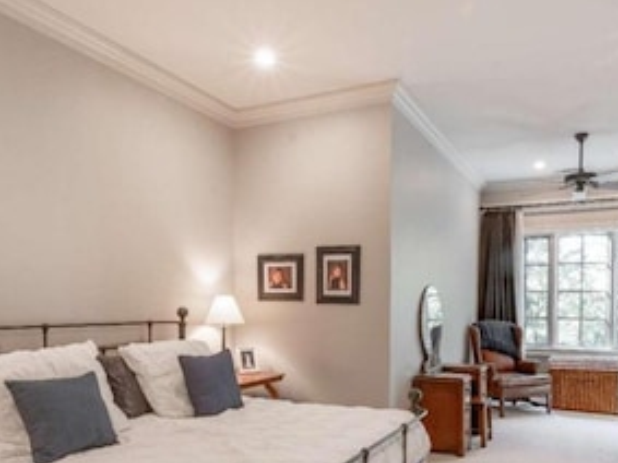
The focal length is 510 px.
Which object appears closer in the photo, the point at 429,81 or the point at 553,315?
the point at 429,81

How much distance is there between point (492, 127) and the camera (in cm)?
523

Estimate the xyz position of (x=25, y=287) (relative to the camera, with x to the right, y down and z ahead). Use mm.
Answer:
(-1678, 378, 3286)

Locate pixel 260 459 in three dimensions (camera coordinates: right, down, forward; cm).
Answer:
(-20, 99, 210)

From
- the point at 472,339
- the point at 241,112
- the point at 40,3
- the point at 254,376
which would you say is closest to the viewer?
the point at 40,3

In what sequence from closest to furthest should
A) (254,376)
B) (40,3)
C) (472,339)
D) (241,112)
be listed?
(40,3)
(254,376)
(241,112)
(472,339)

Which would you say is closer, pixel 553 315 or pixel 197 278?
pixel 197 278

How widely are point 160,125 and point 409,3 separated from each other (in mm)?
2113

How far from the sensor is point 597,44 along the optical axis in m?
3.58

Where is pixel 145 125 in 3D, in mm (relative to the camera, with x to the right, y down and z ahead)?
(-1185, -730, 4202)

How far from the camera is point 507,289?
6.98 m

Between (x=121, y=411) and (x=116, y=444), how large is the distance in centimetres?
48

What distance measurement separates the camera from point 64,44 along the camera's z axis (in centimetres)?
373

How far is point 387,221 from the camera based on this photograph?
426cm

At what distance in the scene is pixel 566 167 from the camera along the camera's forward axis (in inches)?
256

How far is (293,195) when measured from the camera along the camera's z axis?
15.5 ft

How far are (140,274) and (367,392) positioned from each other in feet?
6.64

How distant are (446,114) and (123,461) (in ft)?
13.3

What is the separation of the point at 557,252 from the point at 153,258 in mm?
5570

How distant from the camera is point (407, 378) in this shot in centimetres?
443

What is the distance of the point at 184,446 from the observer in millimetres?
2360

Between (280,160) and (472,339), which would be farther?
(472,339)

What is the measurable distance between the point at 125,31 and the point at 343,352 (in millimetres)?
2784
